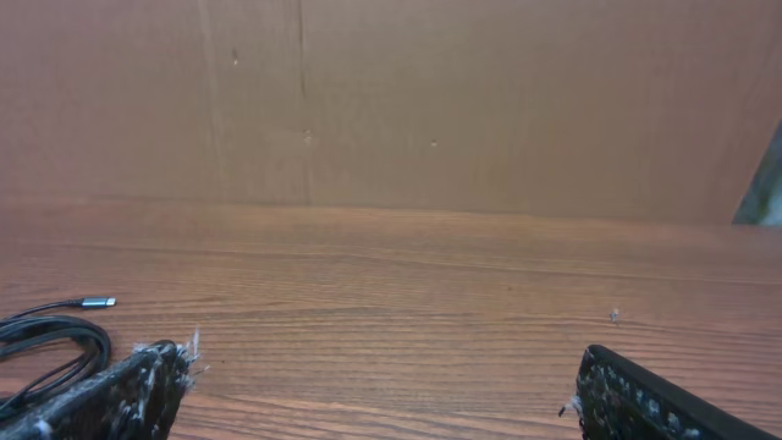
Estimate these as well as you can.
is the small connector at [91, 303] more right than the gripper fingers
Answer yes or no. No
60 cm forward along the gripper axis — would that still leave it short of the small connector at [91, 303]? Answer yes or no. No
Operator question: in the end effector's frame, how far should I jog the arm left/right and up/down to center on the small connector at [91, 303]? 30.6 cm to the left; 17.6 cm down
